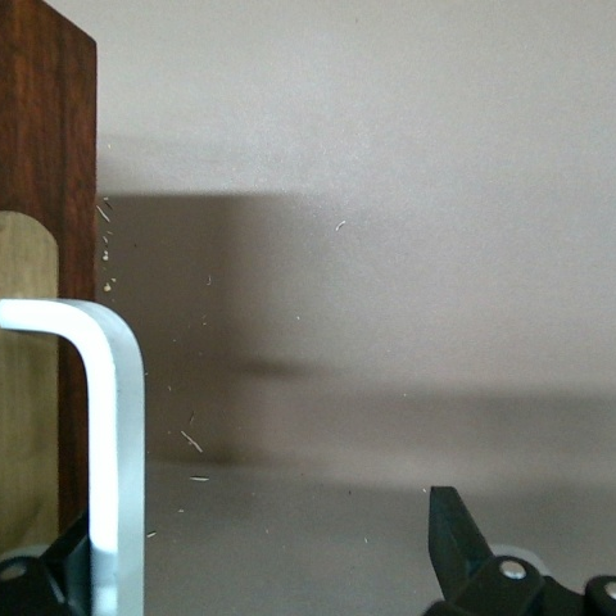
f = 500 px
Where do I need to move, side to side and up and down, to be pointing at the white U-shaped handle?

Move the gripper 4 centimeters to the left and 6 centimeters up.

Could you estimate how far the white U-shaped handle is from the camera?

Depth: 11 centimeters.

